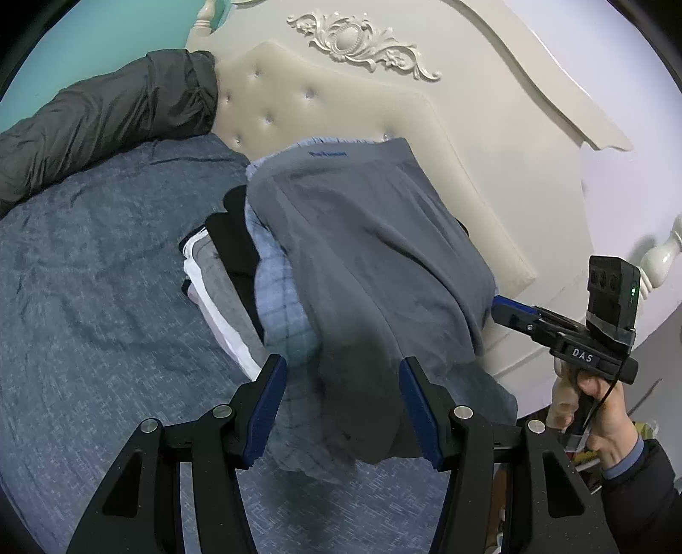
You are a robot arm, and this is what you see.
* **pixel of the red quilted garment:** Can't see any red quilted garment.
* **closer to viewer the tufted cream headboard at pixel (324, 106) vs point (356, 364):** Point (356, 364).
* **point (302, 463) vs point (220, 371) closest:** Point (302, 463).
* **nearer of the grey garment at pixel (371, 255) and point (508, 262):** The grey garment at pixel (371, 255).
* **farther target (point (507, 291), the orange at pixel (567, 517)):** Not found.
